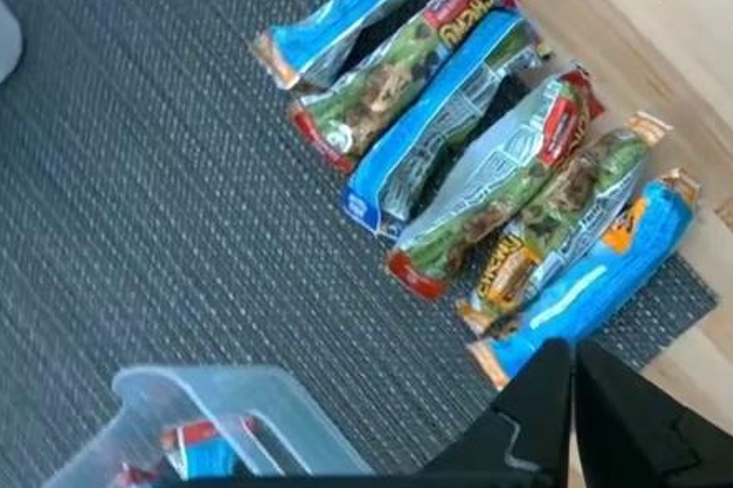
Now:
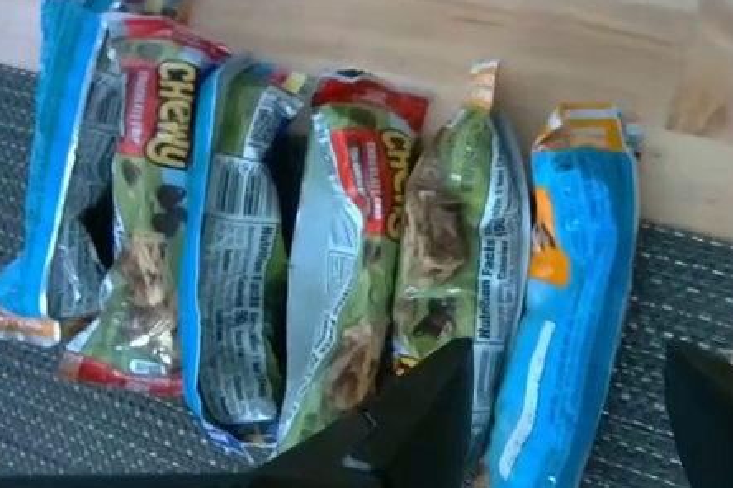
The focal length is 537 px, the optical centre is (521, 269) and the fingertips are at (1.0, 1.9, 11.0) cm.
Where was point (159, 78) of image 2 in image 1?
out of view
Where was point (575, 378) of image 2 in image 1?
[604, 300]
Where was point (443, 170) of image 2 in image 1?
[605, 157]
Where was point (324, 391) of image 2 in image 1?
[464, 225]
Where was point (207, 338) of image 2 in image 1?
[407, 154]
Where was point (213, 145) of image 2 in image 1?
[487, 56]
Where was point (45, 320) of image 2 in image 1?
[294, 72]
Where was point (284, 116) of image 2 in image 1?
[527, 64]
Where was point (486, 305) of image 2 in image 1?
[572, 237]
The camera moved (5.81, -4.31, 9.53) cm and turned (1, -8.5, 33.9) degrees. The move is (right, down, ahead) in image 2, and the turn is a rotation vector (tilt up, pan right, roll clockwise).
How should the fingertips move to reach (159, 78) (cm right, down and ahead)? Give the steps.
Match in image 1: out of view, so can't triangulate
Depth by eye ≈ 16.6 cm
Right of the camera ≈ -11.4 cm
Down from the camera ≈ -6.0 cm
From the fingertips = (right, down, depth) − fingertips = (-11.4, -6.0, 16.6) − (1.0, 1.9, 11.0) = (-12.4, -7.9, 5.6) cm
If I closed now, would that point be between the fingertips? no
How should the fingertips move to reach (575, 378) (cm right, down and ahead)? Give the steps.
Match in image 1: (604, 300)
Lens distortion: small
Corrected for the turn = (604, 300) rotated by (-1, 8.5, -33.9) degrees = (690, 233)
Shift in y = 233 − 378 = -145 px
Pixels from centre = 233 − 269 = -36 px
Depth = (focal length × move down − pixels from centre × move ahead) / shift = (537 × (-4.31) − (-36) × 9.53) / (-145) = (-2314.47 − (-343.08)) / (-145) = -1971.39 / (-145) = 13.6 cm
Right of the camera = (x − centre x) × depth / focal length = (575 − 521) × 13.6 / 537 = 1.4 cm
Down from the camera = (y − centre y) × depth / focal length = (378 − 269) × 13.6 / 537 = 2.8 cm
From the fingertips = (right, down, depth) − fingertips = (1.4, 2.8, 13.6) − (1.0, 1.9, 11.0) = (0.4, 0.9, 2.6) cm
If I closed now, would that point be between the fingertips? no
